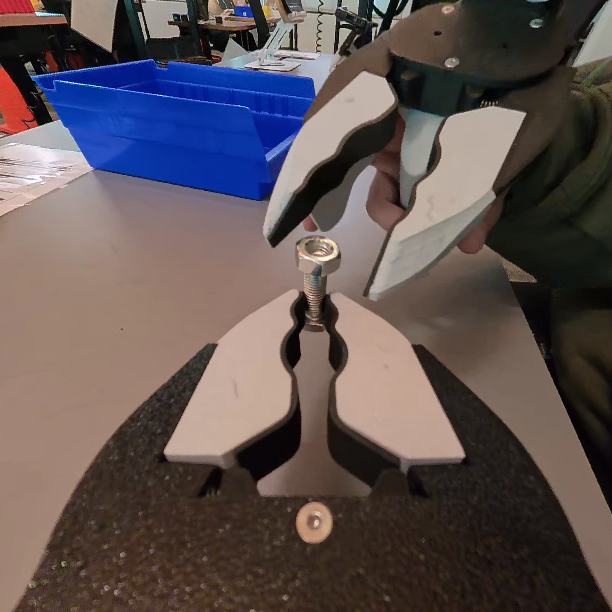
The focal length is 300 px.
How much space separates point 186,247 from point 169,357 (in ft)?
0.461

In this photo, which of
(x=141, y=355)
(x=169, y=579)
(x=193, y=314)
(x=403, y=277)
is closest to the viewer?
(x=169, y=579)

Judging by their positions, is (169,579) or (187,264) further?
(187,264)

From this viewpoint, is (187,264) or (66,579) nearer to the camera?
(66,579)

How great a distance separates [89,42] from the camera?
271.4 cm

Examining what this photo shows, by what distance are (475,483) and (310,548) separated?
1.37 inches

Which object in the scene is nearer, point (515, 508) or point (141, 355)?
point (515, 508)

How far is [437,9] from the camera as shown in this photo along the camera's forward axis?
14.5cm

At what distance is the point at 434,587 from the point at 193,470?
0.152ft

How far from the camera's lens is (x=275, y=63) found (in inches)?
45.50

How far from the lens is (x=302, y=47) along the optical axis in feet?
15.116

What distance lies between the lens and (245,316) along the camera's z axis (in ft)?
0.801

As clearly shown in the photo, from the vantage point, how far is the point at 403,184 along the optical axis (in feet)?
0.557

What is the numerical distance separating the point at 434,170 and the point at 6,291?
13.19 inches

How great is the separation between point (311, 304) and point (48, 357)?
0.665 feet

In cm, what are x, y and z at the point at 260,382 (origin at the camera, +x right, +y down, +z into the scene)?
(-1.2, 2.1, 8.0)

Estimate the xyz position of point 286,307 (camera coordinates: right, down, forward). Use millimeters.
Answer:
(-7, 1, 113)

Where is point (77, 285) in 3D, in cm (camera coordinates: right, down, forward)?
(-19.8, -1.7, 26.6)

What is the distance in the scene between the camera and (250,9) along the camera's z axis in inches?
153.94

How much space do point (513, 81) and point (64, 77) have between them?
51.1 cm

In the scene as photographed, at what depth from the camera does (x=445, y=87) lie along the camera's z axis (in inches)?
5.27

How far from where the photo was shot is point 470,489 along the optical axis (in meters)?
0.055

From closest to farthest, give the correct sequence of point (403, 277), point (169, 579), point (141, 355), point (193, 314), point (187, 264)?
point (169, 579) < point (403, 277) < point (141, 355) < point (193, 314) < point (187, 264)
